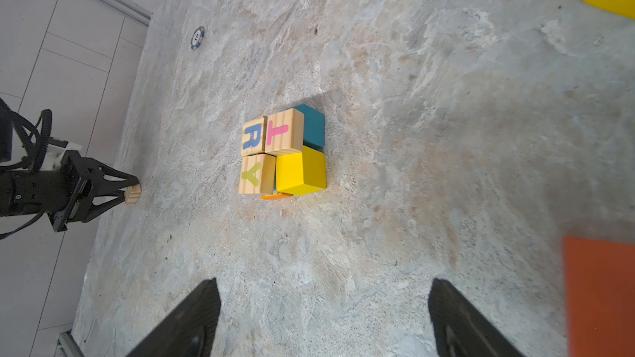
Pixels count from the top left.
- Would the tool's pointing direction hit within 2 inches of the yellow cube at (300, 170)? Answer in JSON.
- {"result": true}
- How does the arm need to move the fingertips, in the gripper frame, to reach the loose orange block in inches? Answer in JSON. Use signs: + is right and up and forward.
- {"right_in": 4.7, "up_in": -0.4, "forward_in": 0.1}
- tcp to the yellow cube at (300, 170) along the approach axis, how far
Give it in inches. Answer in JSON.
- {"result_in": 4.4}
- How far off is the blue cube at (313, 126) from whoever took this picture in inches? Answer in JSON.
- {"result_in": 8.7}
